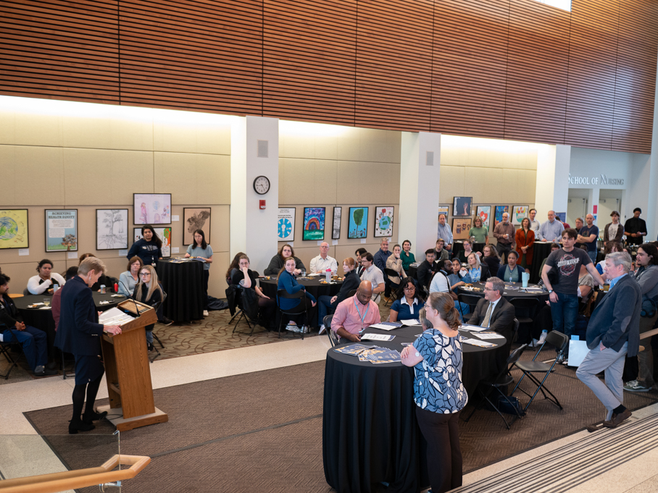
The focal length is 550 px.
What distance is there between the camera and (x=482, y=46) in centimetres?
1358

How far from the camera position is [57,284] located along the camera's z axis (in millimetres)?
8222

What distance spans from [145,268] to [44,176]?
122 inches

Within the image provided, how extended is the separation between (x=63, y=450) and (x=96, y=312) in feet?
8.97

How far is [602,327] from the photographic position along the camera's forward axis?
506cm

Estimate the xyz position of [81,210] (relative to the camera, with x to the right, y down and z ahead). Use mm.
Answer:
(-4316, -633, 9661)

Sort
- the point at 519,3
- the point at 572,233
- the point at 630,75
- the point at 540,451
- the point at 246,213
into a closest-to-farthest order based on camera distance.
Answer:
the point at 540,451 < the point at 572,233 < the point at 246,213 < the point at 519,3 < the point at 630,75

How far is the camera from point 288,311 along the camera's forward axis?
28.3 feet

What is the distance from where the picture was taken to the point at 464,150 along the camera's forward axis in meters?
14.7

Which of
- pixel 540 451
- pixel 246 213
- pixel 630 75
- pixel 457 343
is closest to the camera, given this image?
pixel 457 343

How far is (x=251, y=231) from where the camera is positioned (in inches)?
416

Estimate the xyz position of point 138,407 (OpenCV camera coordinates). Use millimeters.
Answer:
(-1905, 1615, 5511)

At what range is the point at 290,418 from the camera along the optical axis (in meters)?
5.68

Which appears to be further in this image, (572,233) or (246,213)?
(246,213)

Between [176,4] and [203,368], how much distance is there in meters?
6.27

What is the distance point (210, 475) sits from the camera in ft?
14.9

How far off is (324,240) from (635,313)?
26.8 feet

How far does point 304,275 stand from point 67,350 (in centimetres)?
540

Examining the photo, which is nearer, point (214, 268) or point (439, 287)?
point (439, 287)

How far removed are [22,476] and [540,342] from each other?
7585mm

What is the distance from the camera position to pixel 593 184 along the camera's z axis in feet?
58.8

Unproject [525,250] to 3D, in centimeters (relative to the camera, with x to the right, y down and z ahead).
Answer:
(493, 9, 1356)

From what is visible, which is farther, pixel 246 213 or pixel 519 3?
pixel 519 3
